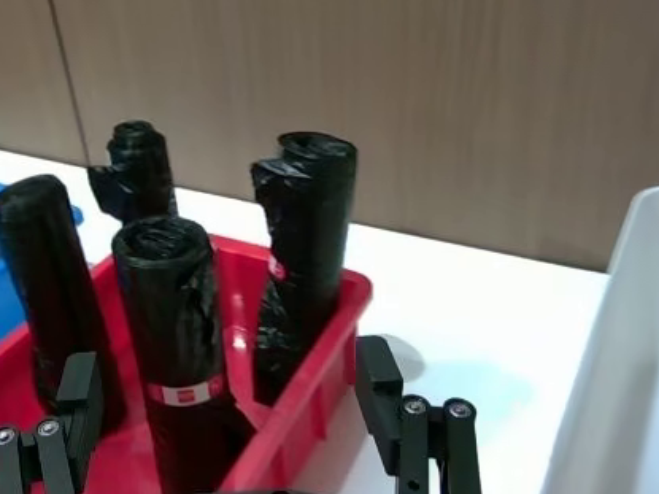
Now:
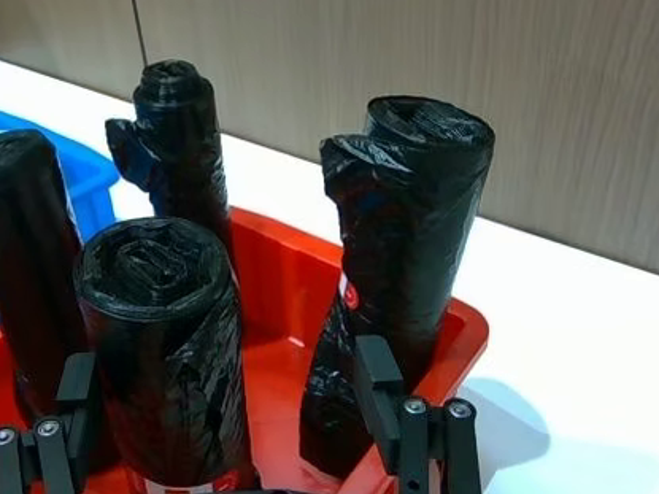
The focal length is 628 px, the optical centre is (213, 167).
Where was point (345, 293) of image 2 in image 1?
[275, 270]
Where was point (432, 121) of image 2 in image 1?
[319, 146]
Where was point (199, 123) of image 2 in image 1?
[157, 164]
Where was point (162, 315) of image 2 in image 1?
[175, 263]
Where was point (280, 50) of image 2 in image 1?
[198, 109]
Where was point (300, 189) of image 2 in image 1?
[225, 220]
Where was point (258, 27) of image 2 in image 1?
[178, 93]
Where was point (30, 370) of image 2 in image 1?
[52, 354]
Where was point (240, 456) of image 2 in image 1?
[222, 366]
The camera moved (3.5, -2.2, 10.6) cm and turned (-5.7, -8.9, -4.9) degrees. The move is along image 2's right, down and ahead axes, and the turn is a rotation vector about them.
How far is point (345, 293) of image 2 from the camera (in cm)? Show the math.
Match in image 1: (275, 270)
Lens distortion: small
Corrected for the turn = (275, 270) rotated by (5.7, 8.9, 4.9) degrees = (368, 218)
Parallax in y = 218 - 293 = -75 px
Pixels from centre = 218 - 167 = 51 px
Depth = (focal length * move down - pixels from centre * move ahead) / parallax = (628 * (-2.2) - 51 * 10.6) / (-75) = (-1381.6 - 540.6) / (-75) = -1922.2 / (-75) = 25.6 cm
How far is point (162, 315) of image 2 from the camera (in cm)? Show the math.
Match in image 1: (175, 263)
Lens distortion: small
Corrected for the turn = (175, 263) rotated by (5.7, 8.9, 4.9) degrees = (267, 200)
Parallax in y = 200 - 315 = -115 px
Pixels from centre = 200 - 167 = 33 px
Depth = (focal length * move down - pixels from centre * move ahead) / parallax = (628 * (-2.2) - 33 * 10.6) / (-115) = (-1381.6 - 349.8) / (-115) = -1731.4 / (-115) = 15.1 cm
